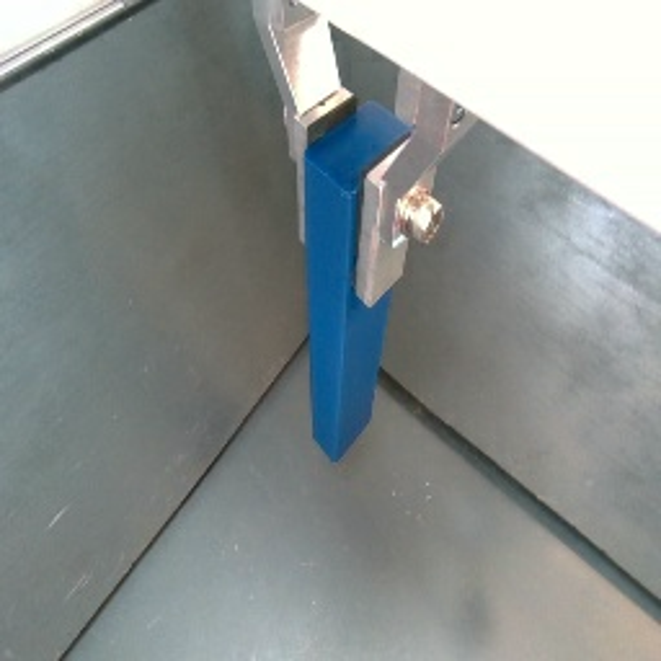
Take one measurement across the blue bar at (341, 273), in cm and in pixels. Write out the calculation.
Physical span ≈ 15.3 cm
Edge pixels: (322, 446), (361, 107)
Span in the image = √((361 - 322)² + (446 - 107)²) = 341 px
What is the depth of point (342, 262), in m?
0.139
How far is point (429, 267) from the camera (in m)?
0.301
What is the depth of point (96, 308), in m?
0.246
